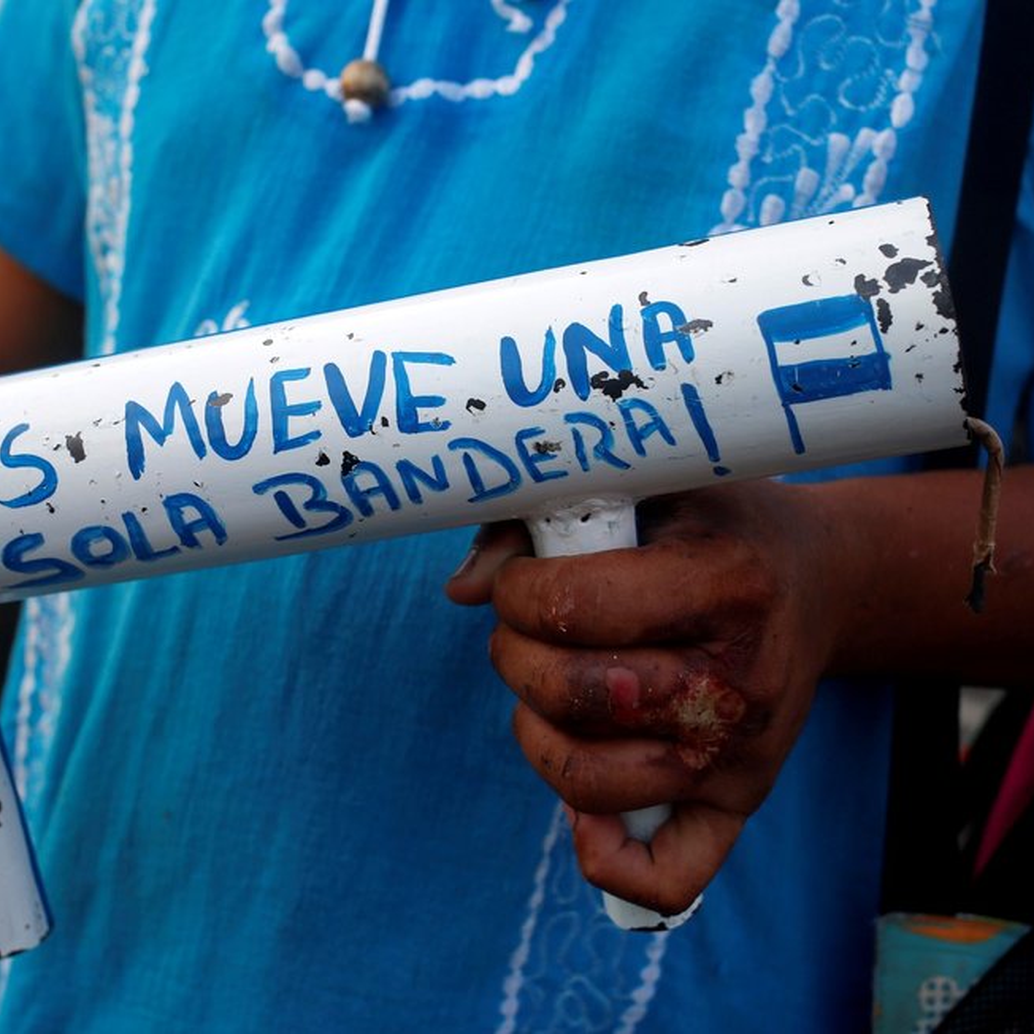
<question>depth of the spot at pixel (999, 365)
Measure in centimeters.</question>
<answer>67.4 cm</answer>
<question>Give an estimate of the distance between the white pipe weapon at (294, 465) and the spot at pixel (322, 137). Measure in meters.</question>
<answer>0.125 m</answer>
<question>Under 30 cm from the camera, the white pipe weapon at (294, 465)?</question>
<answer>no</answer>
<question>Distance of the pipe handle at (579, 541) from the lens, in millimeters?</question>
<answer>599 mm</answer>
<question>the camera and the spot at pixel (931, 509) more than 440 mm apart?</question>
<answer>yes</answer>
